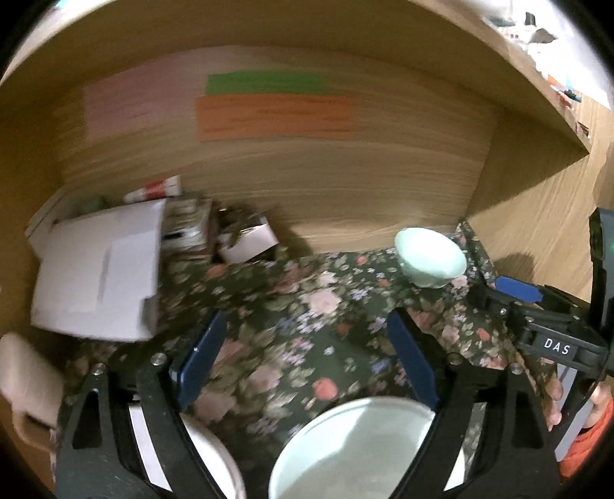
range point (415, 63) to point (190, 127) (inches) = 12.6
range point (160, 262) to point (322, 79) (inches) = 11.3
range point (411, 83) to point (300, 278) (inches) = 13.5
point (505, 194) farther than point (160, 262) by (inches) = 4.4
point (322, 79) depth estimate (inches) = 9.5
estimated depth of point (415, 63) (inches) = 9.2
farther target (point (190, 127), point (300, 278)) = point (300, 278)
